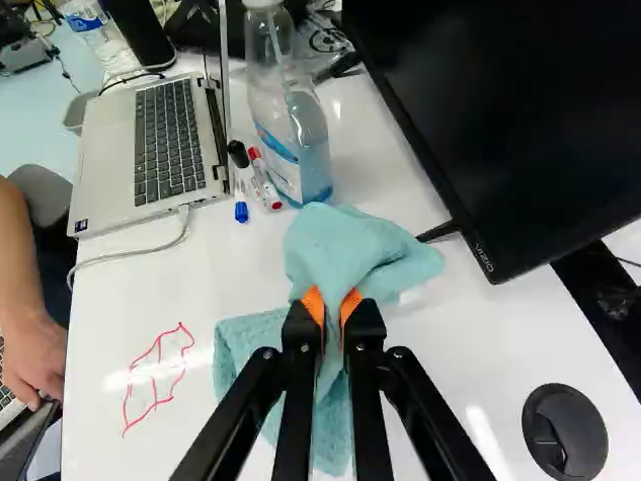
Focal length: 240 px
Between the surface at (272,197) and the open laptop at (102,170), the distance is twenty-eight centimetres.
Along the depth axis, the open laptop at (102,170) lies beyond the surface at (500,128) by nineteen centimetres.
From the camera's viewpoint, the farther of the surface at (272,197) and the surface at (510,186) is the surface at (272,197).
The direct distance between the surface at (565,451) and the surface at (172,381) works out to forty-one centimetres.
